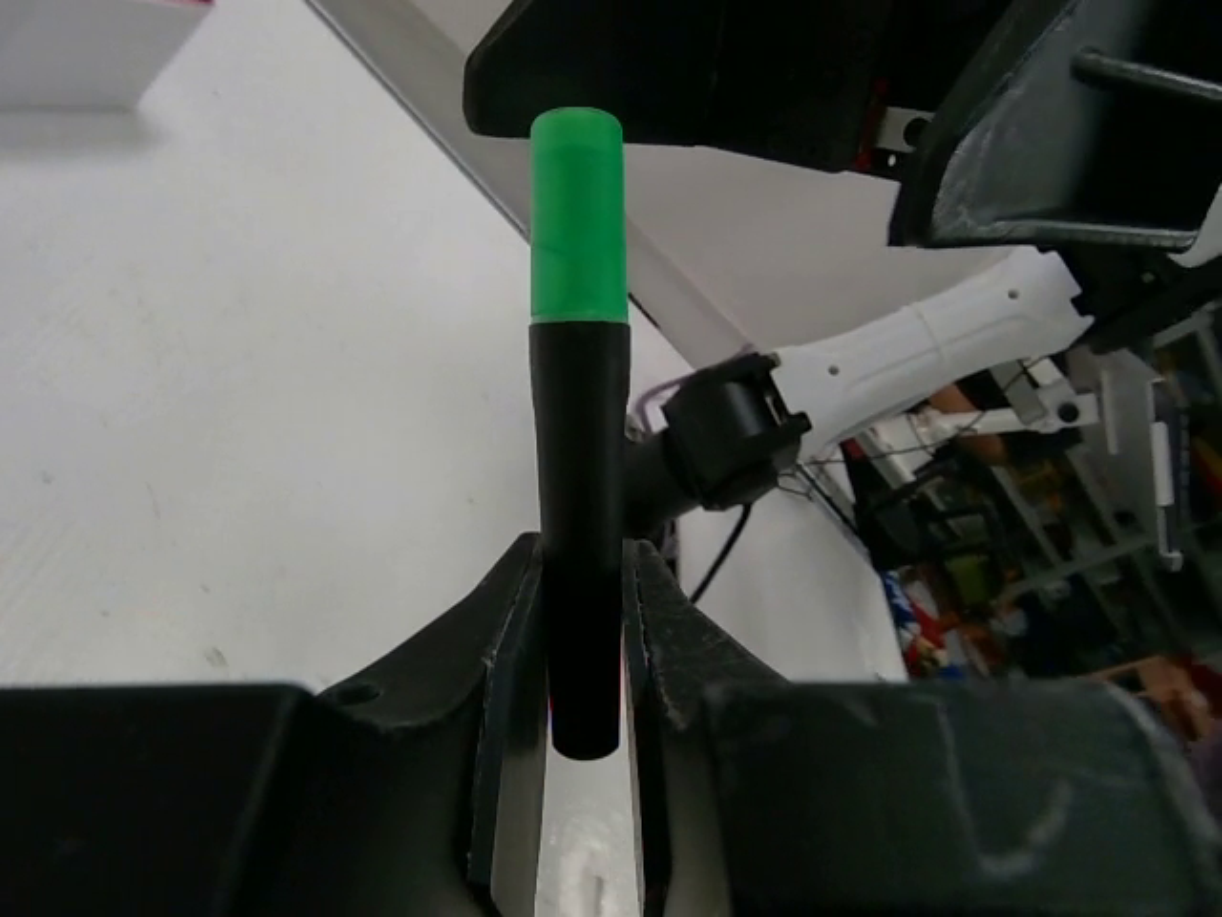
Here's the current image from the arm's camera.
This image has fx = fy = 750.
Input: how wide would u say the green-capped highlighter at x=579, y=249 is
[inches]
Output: 0.5
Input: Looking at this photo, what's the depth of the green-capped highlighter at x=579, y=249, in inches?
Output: 4.4
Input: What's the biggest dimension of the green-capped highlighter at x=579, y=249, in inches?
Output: 4.0
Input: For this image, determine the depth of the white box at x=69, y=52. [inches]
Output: 11.8
